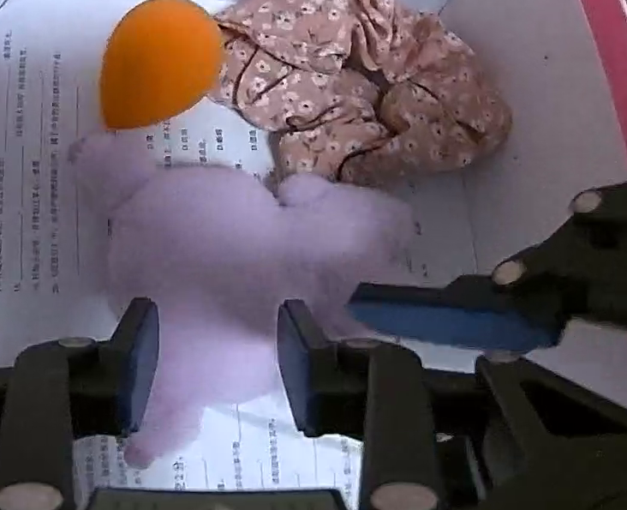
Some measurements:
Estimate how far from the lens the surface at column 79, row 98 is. 218 mm.
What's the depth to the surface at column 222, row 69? Depth: 220 mm.
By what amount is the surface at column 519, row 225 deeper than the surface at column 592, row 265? By about 95 mm.
